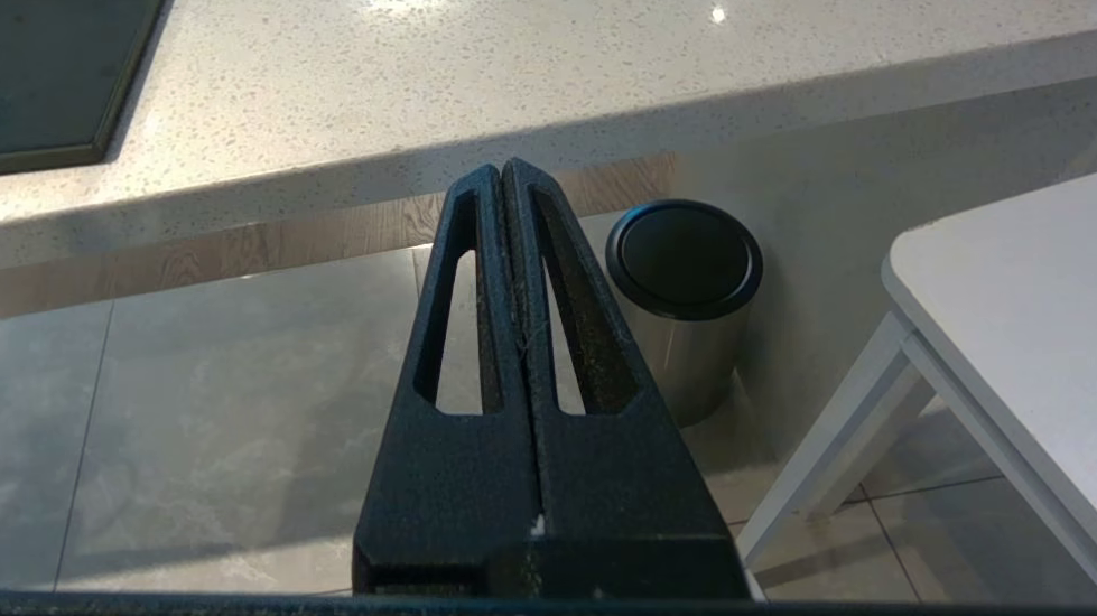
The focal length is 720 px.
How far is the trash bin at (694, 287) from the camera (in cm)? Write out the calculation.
Physical span ≈ 26.5 cm
Edges: (654, 202), (733, 369)
Span in pixels = √((733 − 654)² + (369 − 202)²) = 185 px
Depth = focal length × physical span / span in pixels = 720 × 26.5 / 185 = 103.1 cm
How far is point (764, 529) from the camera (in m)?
0.724
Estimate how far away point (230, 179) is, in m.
0.390
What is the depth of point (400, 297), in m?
1.329
